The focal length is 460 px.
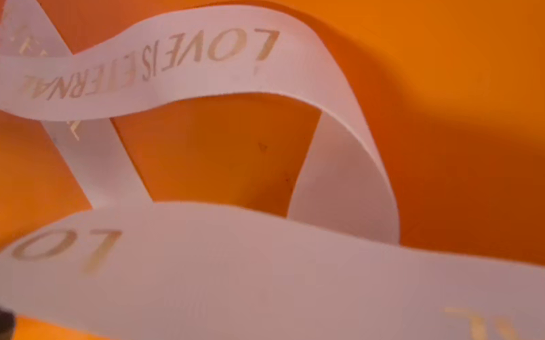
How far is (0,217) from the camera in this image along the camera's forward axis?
167mm

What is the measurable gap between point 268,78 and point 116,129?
62mm

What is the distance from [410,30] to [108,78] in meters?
0.086

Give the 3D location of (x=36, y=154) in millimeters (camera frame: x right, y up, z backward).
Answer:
(-79, 6, -159)

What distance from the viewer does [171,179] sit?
0.430 feet

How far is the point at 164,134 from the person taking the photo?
0.425 ft

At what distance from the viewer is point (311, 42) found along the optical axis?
3.94 inches

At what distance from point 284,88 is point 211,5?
0.115 ft

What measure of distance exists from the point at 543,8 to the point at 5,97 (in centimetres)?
15.4

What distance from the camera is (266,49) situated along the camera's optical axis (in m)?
0.102

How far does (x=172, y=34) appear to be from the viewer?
4.67 inches

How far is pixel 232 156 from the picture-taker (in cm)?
11.9

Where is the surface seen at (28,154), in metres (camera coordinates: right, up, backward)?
(-0.083, 0.006, -0.160)

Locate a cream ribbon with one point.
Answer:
(278, 283)

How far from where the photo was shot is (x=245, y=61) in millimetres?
104
